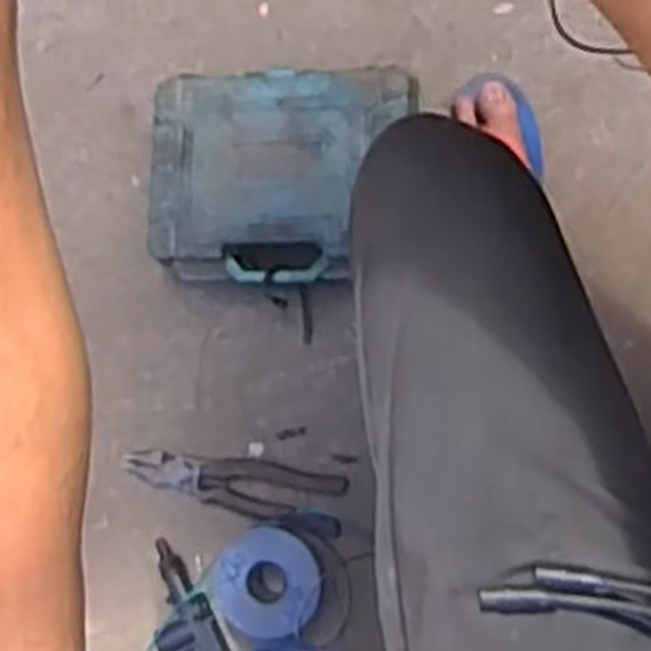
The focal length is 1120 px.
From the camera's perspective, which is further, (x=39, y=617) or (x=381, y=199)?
(x=381, y=199)

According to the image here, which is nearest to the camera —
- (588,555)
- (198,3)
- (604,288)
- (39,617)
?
(39,617)

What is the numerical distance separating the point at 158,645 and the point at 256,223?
15.88 inches

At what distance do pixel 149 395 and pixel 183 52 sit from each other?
1.085 feet

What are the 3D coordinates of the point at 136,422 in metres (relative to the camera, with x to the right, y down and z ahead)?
(-0.182, 0.094, 1.077)

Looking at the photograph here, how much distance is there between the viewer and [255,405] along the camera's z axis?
1.048 metres

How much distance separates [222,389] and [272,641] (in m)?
0.237

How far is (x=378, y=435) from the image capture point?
0.528m

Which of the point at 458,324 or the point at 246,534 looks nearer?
the point at 458,324

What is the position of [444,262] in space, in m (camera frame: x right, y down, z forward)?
(0.054, -0.028, 0.507)

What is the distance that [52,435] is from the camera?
0.328 meters

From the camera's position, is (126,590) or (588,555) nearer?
(588,555)

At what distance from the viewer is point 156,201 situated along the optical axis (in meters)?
1.019

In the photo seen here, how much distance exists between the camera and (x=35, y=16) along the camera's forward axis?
112.9 centimetres

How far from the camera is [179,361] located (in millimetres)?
1067

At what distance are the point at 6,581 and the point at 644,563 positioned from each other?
0.300m

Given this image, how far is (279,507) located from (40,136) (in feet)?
1.414

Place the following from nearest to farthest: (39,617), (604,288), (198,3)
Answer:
(39,617) → (604,288) → (198,3)

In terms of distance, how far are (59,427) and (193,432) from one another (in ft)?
2.398

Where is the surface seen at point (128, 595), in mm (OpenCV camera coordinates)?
(-189, 259, 1062)

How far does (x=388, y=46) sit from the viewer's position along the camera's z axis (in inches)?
41.40

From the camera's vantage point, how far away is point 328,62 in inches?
41.93

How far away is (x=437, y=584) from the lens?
495 mm
